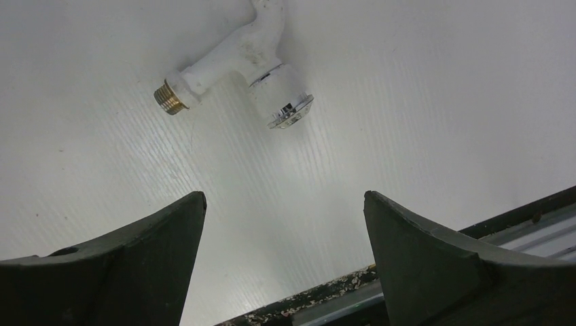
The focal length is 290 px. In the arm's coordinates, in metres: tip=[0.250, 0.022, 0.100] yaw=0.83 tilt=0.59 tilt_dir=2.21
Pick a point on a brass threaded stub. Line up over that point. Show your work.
Brass threaded stub: at (166, 98)
Going straight down, the gripper lands at: (269, 148)
Error right in the picture ≈ -0.070 m
Error up in the picture ≈ 0.043 m
Picture right, in the arm's axes = (cos(yaw), sin(yaw)) = (cos(0.83), sin(0.83)) = (0.675, 0.738)
Picture up, in the arm's axes = (-sin(yaw), cos(yaw)) = (-0.738, 0.675)
Move = error right · picture right + error up · picture up = -0.070 · (0.675, 0.738) + 0.043 · (-0.738, 0.675) = (-0.079, -0.023) m
Goal = tip + move = (0.250, 0.022) + (-0.079, -0.023) = (0.171, -0.001) m
Length of the move = √((-0.079)² + (-0.023)²) = 0.082 m
Already lined up (within 0.02 m)? 0.082 ≥ 0.02, so no
